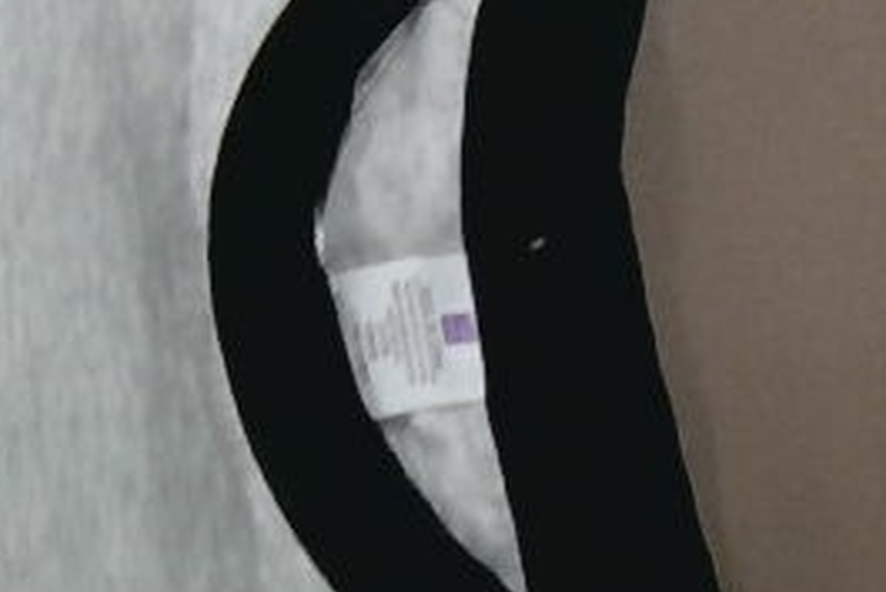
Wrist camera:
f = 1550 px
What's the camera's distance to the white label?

254 mm

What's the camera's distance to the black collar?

260 mm

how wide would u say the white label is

21 mm

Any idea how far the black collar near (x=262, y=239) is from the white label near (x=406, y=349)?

32 mm

